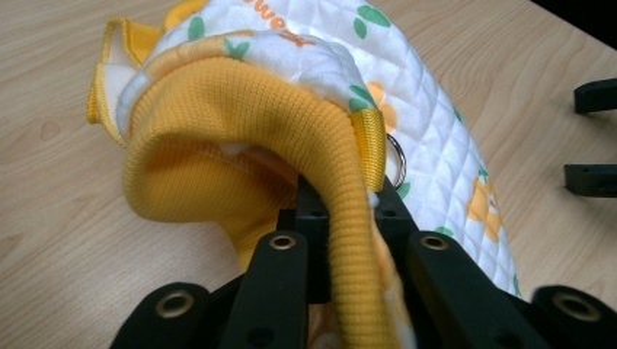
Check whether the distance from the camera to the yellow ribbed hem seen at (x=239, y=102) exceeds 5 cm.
Yes

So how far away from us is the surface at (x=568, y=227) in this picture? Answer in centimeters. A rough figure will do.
About 20 cm

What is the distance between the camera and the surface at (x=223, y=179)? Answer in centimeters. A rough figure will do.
About 10 cm

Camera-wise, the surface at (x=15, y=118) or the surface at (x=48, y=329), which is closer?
The surface at (x=48, y=329)

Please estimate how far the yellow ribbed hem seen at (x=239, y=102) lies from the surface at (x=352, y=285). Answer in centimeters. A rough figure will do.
About 5 cm

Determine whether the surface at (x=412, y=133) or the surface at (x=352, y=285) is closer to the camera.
The surface at (x=352, y=285)

